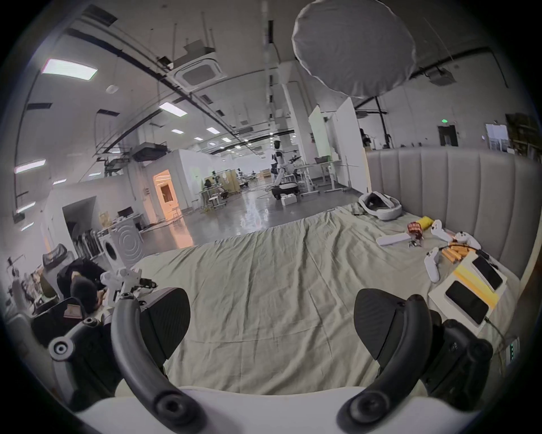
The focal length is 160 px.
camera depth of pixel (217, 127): 6.53 metres
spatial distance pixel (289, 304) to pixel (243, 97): 7.67 metres
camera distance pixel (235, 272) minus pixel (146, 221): -5.18 metres
